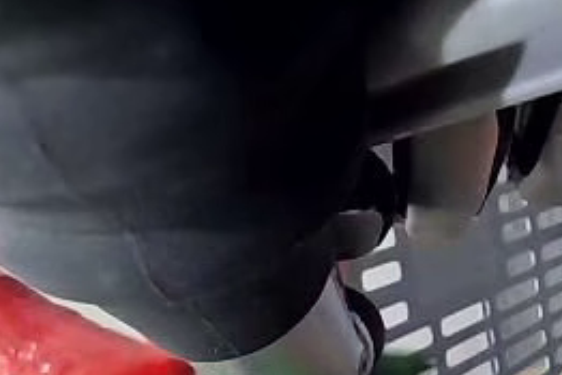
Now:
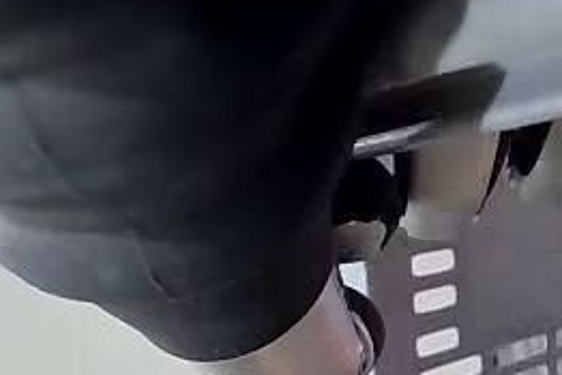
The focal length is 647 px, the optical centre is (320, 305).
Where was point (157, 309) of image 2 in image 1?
on the gripper
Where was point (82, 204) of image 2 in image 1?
on the gripper
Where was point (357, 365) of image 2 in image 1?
on the gripper
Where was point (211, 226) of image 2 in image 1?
on the gripper
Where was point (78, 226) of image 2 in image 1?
on the gripper
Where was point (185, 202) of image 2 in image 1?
on the gripper
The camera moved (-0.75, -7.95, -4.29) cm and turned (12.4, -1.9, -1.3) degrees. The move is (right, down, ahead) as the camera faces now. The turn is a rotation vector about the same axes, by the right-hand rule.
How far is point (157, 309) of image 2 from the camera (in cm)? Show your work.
In image 1: it moves with the camera, so can't triangulate
Depth ≈ 7.9 cm
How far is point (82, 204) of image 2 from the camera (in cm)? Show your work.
In image 1: it moves with the camera, so can't triangulate
Depth ≈ 6.1 cm
